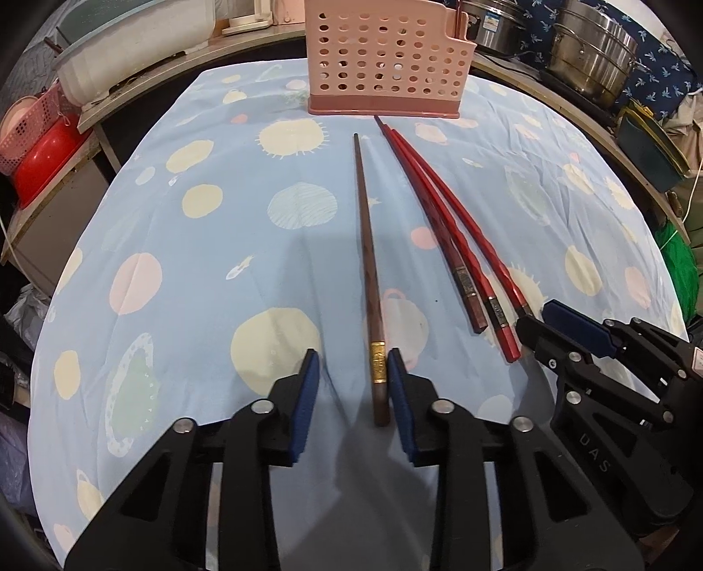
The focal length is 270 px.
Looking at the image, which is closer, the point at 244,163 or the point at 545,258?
the point at 545,258

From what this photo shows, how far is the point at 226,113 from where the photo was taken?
0.835 ft

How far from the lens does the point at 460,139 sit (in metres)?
0.240

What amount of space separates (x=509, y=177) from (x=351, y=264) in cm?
18.5

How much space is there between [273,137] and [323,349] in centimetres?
20.7

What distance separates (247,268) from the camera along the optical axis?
15.2 centimetres

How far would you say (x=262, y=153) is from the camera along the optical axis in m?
0.211

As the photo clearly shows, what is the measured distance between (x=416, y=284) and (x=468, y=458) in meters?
0.108

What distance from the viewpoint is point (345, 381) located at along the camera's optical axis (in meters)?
0.123

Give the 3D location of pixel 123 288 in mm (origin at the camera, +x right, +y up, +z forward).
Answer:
(-156, -3, 136)

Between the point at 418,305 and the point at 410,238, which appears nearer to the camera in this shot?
the point at 418,305

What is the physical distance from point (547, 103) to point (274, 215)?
2.193ft

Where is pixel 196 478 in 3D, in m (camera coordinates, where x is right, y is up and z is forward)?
(-0.042, -0.052, 0.050)

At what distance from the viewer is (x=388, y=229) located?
6.76 inches

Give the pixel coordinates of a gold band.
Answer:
[378, 362]

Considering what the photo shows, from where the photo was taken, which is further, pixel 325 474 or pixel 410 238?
pixel 410 238

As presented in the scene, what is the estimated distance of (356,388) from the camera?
121 mm

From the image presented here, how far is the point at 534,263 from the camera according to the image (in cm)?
16.5
